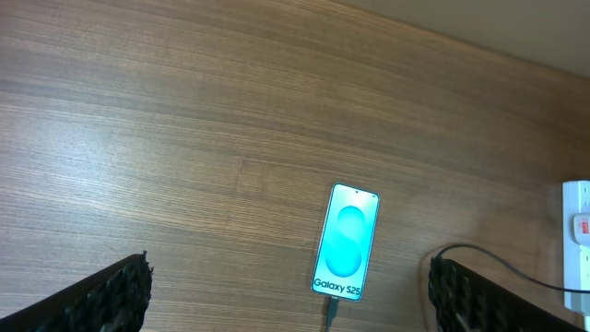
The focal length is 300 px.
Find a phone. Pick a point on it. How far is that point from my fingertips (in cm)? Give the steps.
Where the fingertips would meet: at (292, 272), depth ≈ 9.5 cm
Phone: at (353, 206), depth ≈ 41.5 cm
Forward = object depth - fingertip depth = 41.5 - 9.5 = 32.0 cm
Right of the fingertips ≈ 8.1 cm
Down from the fingertips ≈ 2.1 cm
Total distance = √(forward² + right² + down²) = √(32.0² + 8.1² + 2.1²) = 33.1 cm
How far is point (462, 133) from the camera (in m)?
0.484
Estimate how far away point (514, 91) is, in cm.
52.4
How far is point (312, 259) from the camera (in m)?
0.397
